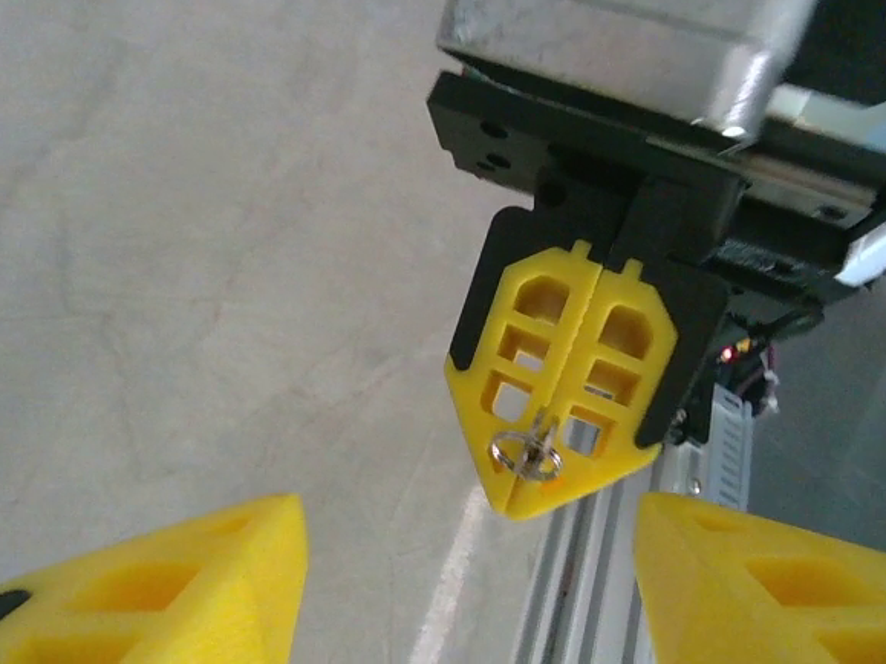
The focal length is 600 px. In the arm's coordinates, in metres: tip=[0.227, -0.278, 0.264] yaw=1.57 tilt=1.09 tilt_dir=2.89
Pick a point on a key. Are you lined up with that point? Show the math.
Key: pixel (528, 453)
Where the gripper would land if lowered vertically: (240, 631)
Gap right in the picture ≈ 0.026 m
Gap up in the picture ≈ 0.023 m
Picture right, in the arm's axes = (cos(yaw), sin(yaw)) = (cos(1.57), sin(1.57)) = (0.001, 1.000)
Picture up, in the arm's axes = (-sin(yaw), cos(yaw)) = (-1.000, 0.001)
Move = gap right × picture right + gap up × picture up = 0.026 × (0.001, 1.000) + 0.023 × (-1.000, 0.001) = (-0.023, 0.026) m
Goal = tip + move = (0.227, -0.278) + (-0.023, 0.026) = (0.204, -0.252) m
Length of the move = √((-0.023)² + 0.026²) = 0.035 m
Lined up (within 0.02 m)? 0.035 ≥ 0.02, so no
